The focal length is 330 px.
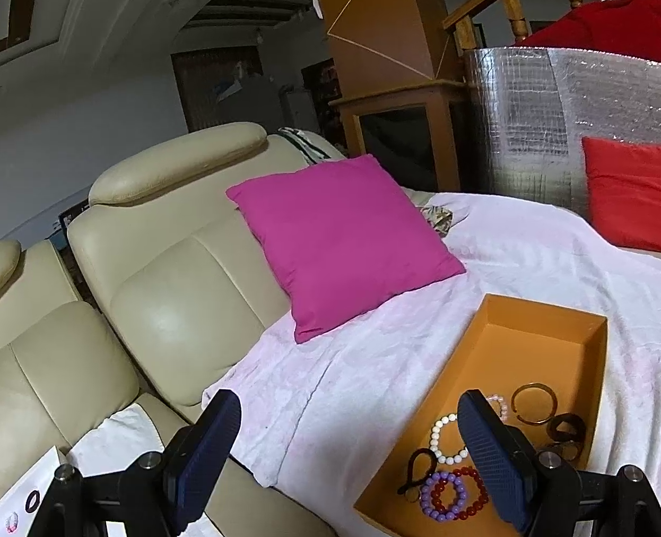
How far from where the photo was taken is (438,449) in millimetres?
323

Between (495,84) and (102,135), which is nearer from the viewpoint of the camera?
(495,84)

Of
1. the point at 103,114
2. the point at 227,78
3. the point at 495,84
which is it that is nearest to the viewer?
the point at 495,84

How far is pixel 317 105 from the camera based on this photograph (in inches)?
178.51

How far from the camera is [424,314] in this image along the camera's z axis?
575 mm

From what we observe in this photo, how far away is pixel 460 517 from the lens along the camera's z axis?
0.240 meters

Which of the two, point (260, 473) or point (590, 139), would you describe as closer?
point (260, 473)

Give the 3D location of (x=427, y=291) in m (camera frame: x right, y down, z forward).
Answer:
(0.198, 0.044, 0.642)

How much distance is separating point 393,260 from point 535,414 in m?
0.396

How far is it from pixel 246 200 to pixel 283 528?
606mm

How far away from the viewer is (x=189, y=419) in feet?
1.857

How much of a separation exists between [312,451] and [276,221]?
429 millimetres

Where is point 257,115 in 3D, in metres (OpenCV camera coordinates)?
(-1.027, -2.148, 4.113)

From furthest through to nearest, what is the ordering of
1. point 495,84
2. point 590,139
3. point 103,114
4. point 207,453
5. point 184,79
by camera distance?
point 184,79 → point 103,114 → point 495,84 → point 590,139 → point 207,453

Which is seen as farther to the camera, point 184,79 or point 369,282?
point 184,79

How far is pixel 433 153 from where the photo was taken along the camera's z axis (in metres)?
1.036

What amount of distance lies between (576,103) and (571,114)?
0.050 m

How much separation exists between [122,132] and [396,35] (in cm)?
375.9

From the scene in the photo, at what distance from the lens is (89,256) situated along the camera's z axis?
59.2 centimetres

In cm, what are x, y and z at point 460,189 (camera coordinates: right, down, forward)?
(45.7, -29.2, 107.5)

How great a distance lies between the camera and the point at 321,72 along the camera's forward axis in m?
4.155

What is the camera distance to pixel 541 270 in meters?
0.615

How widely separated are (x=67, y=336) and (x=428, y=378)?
2.407 feet
